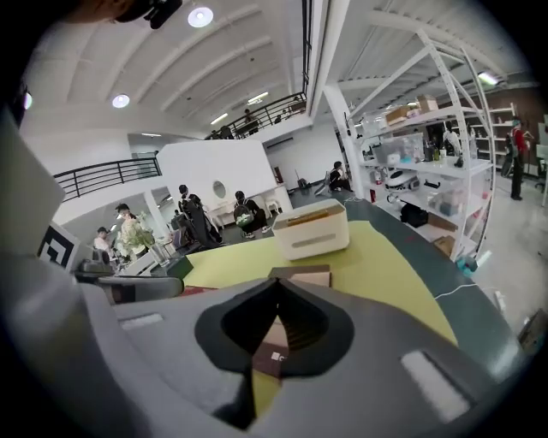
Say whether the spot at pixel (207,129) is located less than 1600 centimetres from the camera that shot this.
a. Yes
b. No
a.
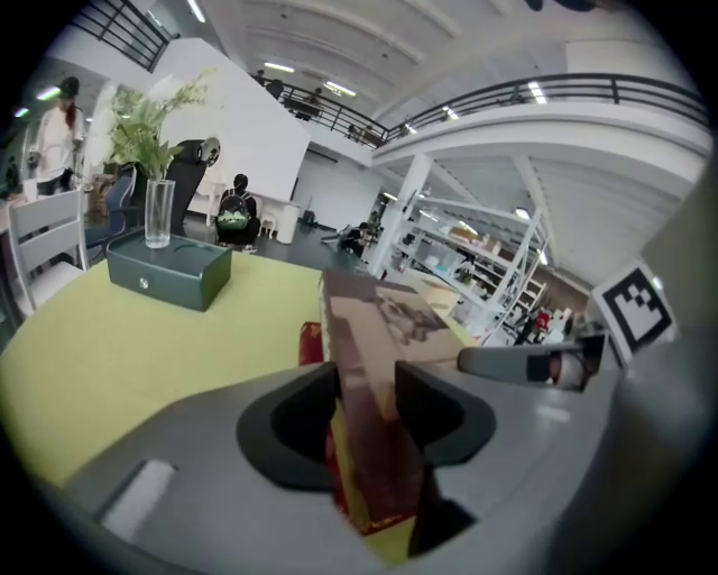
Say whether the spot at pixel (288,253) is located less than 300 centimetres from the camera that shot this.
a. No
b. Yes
b.
